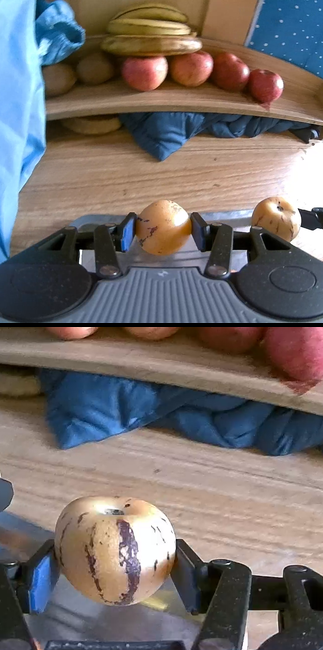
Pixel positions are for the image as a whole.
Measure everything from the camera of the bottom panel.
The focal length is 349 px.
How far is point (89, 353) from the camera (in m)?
0.30
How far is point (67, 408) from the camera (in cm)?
31.4
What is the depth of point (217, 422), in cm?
29.7
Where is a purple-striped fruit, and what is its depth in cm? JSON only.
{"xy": [115, 555], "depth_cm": 11.3}
